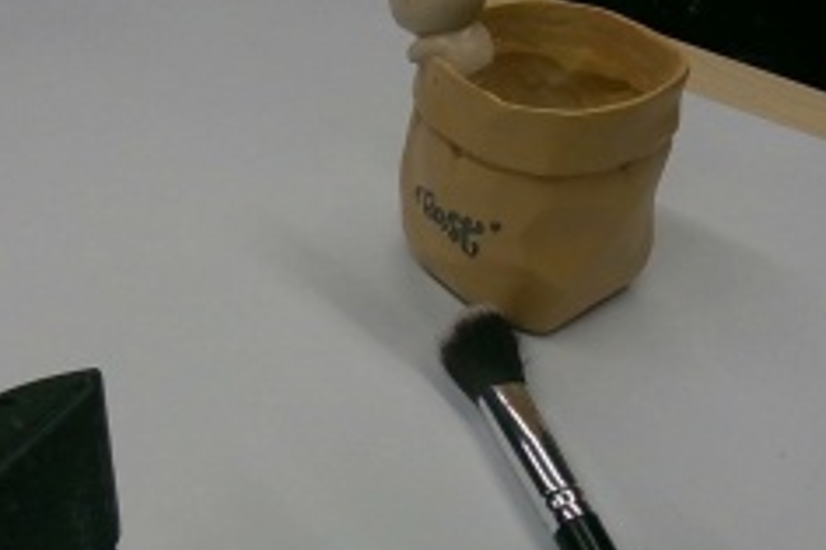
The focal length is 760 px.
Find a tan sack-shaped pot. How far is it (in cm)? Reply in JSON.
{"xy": [544, 131], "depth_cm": 19.1}
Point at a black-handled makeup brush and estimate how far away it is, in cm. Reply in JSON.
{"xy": [481, 345], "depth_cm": 21.8}
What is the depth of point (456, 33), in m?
0.21
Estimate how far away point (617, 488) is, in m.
0.20
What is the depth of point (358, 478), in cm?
20.2
